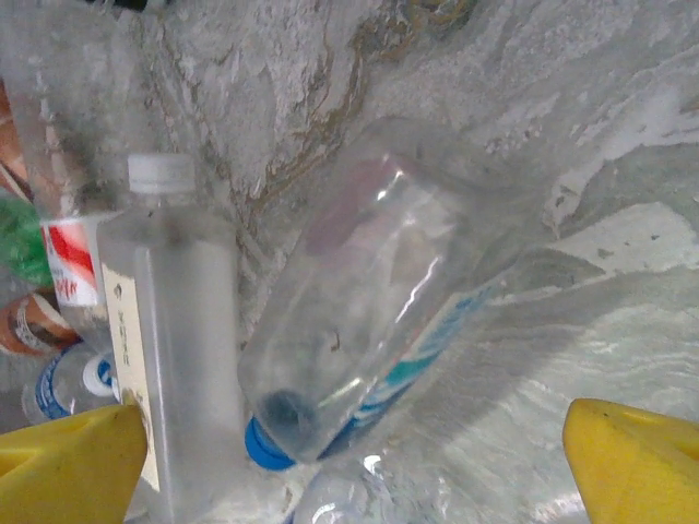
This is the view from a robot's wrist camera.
Hey, which is nearer the camera, the spot at <271, 301> or the spot at <656, 130>? -> I'd say the spot at <656, 130>.
Hey, which is nearer the camera, the spot at <520, 271> or the spot at <225, 195>? -> I'd say the spot at <520, 271>.
Hey, which is nearer the camera, the spot at <288, 280> or the spot at <643, 198>? -> I'd say the spot at <643, 198>.
